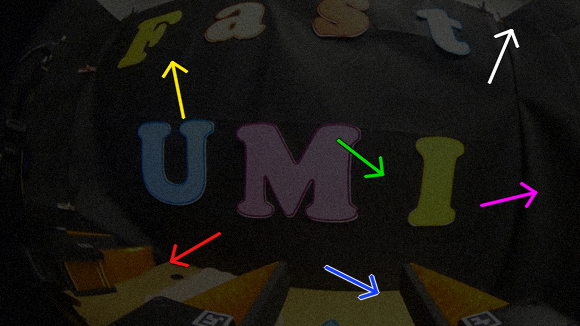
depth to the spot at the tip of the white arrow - 21.0 inches
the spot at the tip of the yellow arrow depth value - 27.7 inches
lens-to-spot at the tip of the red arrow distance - 32.9 inches
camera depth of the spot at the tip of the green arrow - 24.2 inches
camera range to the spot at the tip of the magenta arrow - 18.0 inches
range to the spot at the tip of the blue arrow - 26.1 inches
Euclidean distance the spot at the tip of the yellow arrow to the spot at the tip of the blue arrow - 46.5 inches
